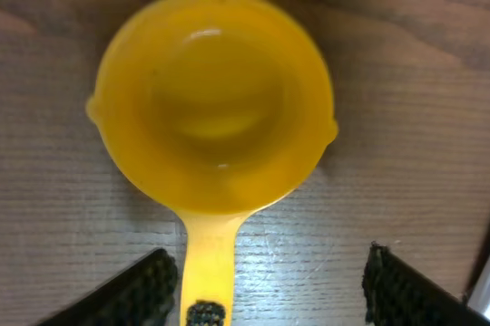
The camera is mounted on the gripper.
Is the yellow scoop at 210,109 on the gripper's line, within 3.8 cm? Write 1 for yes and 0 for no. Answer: 0
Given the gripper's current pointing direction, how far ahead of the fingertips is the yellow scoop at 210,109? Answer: 0.031 m.
